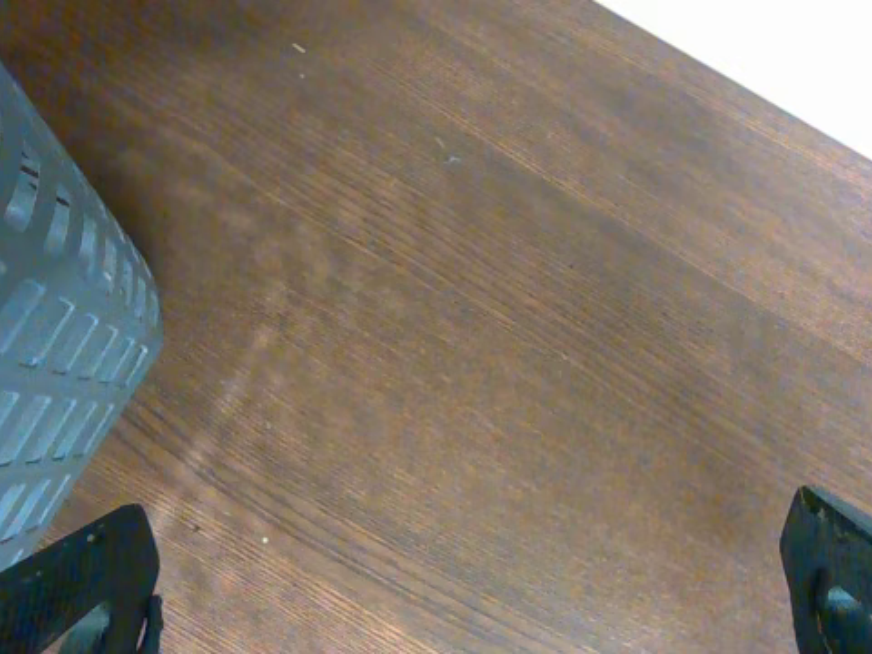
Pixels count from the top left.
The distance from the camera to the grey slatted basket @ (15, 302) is 0.18 metres.
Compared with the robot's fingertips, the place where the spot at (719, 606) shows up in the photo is lower.
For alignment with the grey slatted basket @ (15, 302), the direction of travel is left.
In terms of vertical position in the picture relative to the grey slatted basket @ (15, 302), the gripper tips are further down.
